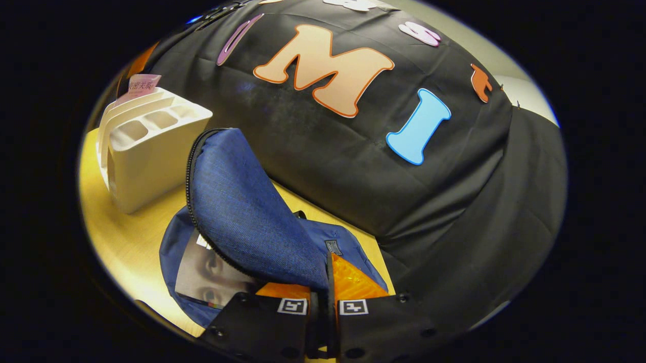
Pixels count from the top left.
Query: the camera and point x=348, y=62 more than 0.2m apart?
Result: yes
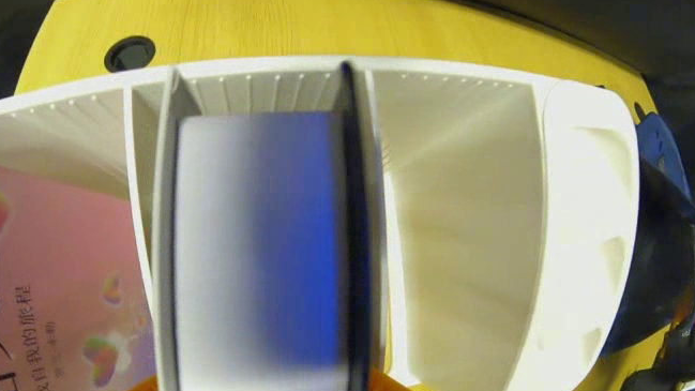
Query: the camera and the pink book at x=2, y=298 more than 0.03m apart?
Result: yes
